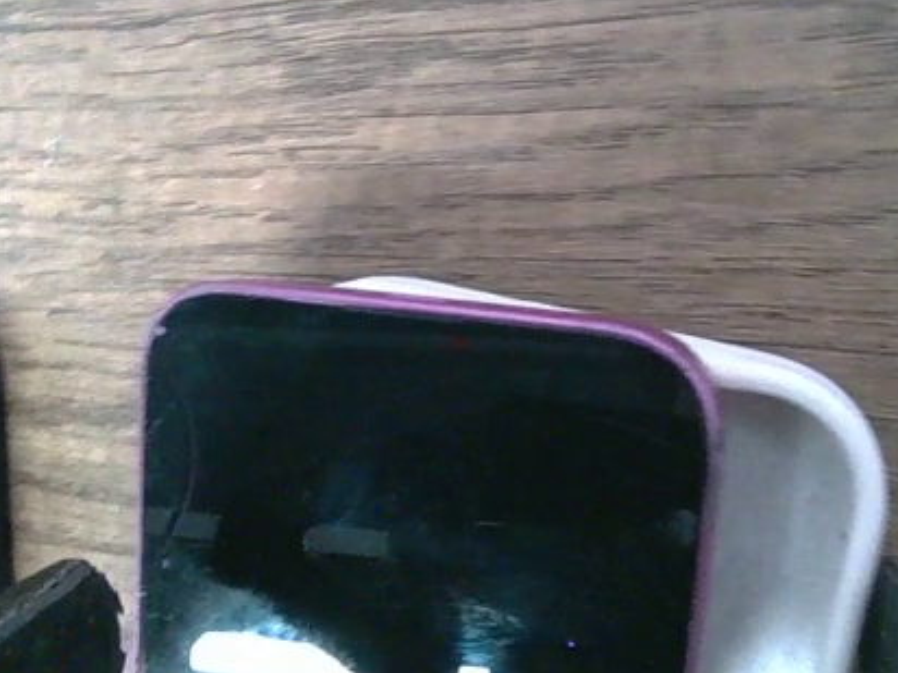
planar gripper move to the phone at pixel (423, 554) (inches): 0.3 to the left / 0.2 up
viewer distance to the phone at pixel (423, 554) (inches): 3.8
